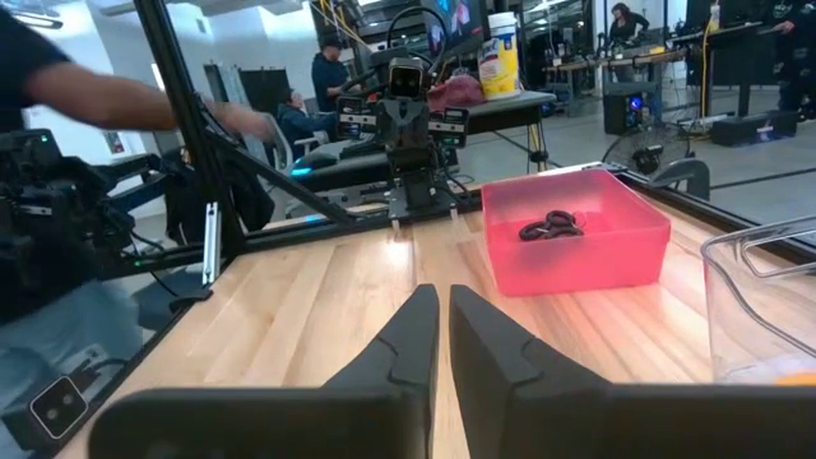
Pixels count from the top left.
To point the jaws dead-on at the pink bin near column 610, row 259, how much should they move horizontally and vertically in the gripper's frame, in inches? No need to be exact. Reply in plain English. The gripper should go 8 inches to the right and 5 inches down.
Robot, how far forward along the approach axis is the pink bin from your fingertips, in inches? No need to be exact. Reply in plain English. Something like 12 inches.
